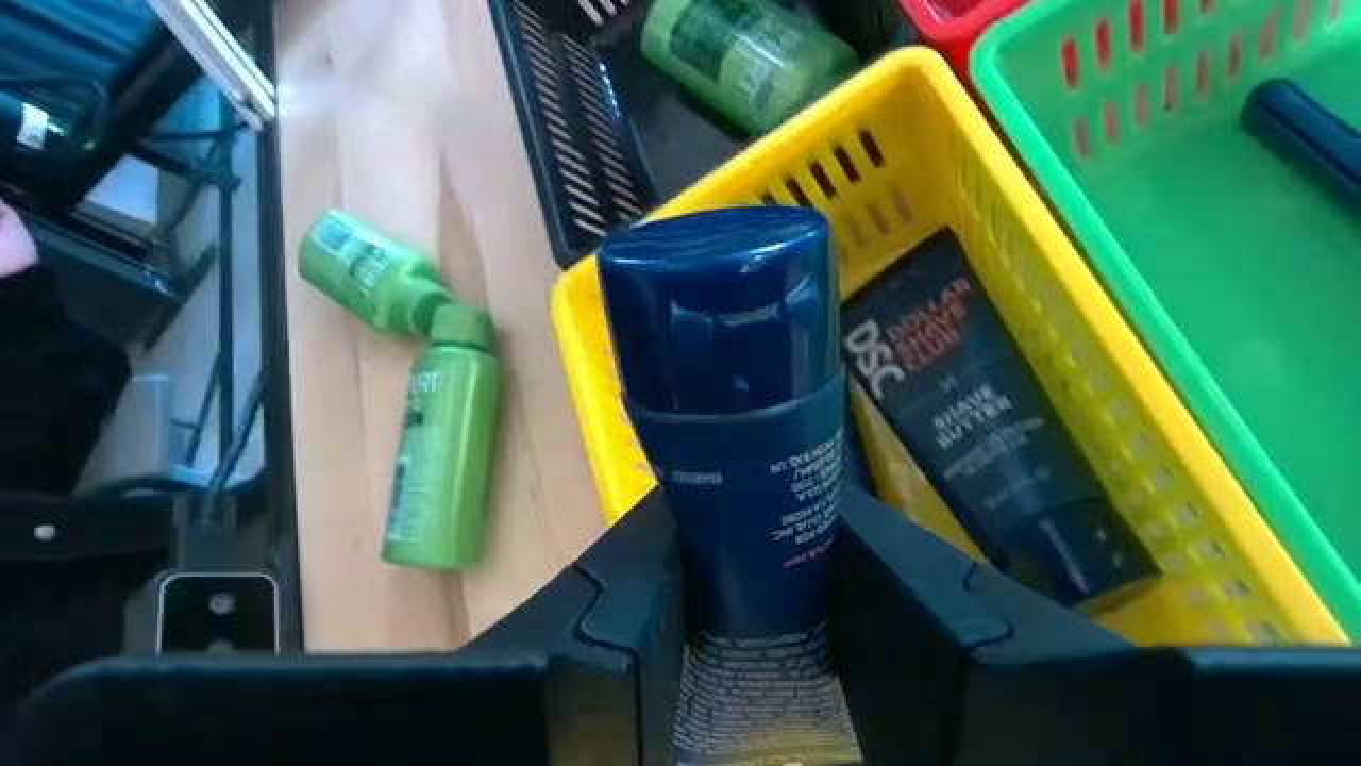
For the green bottle @ column 441, row 477, the width is thirty-three millimetres.
A ruler laid along the green bottle @ column 441, row 477 would read about ninety-seven millimetres.
The depth at the green bottle @ column 441, row 477 is two hundred forty-four millimetres.
distance from the cap @ column 719, row 275 to the green bottle @ column 441, row 477 is roughly two hundred five millimetres
